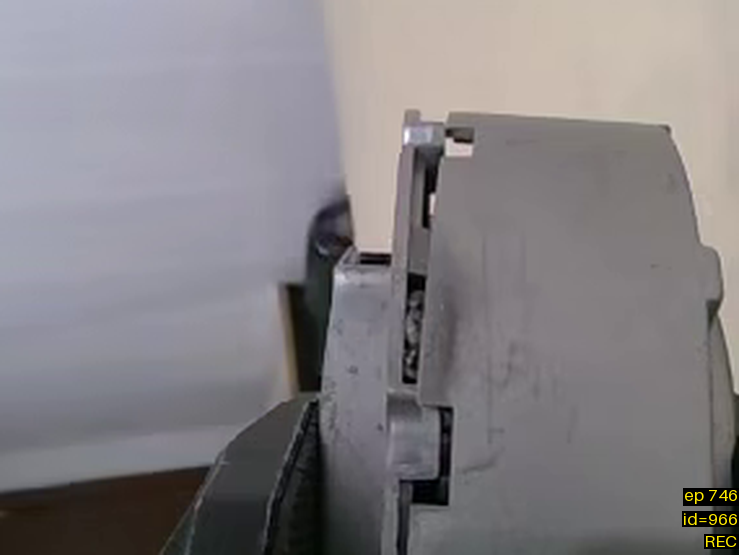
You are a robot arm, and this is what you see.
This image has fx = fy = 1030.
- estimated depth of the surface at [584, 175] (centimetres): 9.2
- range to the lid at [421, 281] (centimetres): 8.8
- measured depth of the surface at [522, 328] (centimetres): 8.1
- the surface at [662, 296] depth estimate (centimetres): 8.3
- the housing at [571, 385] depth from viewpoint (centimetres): 7.9
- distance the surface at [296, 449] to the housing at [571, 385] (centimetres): 2.3
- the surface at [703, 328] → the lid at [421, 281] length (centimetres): 2.4
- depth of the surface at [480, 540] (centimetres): 7.6
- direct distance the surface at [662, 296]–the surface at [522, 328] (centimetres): 1.2
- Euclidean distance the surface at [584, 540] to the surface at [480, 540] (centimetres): 0.8
